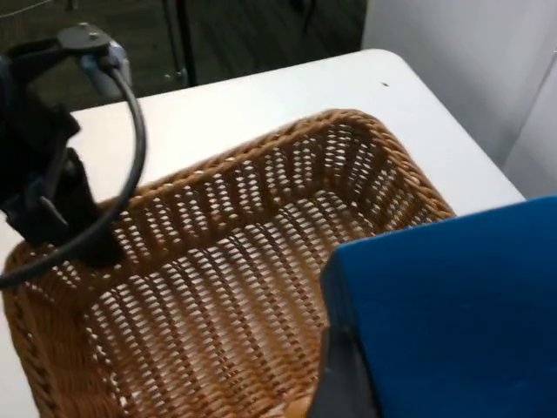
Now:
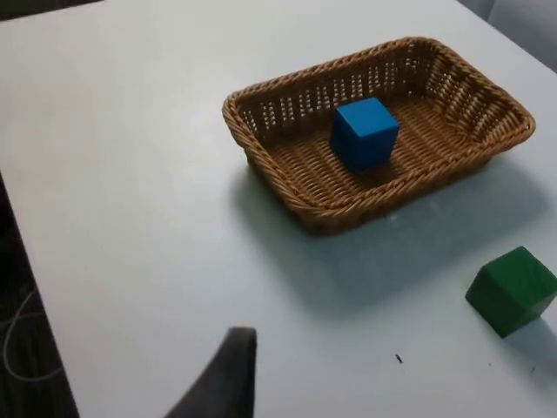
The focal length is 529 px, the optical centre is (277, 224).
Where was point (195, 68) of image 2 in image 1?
hidden
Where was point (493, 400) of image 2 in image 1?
out of view
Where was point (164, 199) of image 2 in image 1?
out of view
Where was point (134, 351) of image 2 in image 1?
out of view
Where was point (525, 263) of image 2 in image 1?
out of view
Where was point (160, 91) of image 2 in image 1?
hidden
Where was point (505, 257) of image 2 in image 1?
out of view
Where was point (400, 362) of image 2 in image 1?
out of view
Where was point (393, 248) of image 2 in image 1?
out of view
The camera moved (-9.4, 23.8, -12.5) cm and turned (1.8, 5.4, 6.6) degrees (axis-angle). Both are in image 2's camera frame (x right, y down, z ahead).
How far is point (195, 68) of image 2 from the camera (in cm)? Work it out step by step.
In image 1: hidden, so can't triangulate
Depth by eye: about 69.3 cm
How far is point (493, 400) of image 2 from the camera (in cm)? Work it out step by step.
In image 1: out of view, so can't triangulate
Depth by eye: about 43.6 cm
